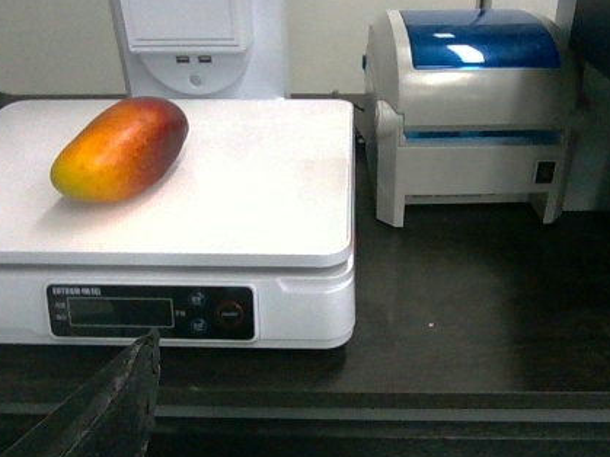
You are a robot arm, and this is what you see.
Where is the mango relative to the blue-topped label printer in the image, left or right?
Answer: Left
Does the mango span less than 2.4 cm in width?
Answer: No
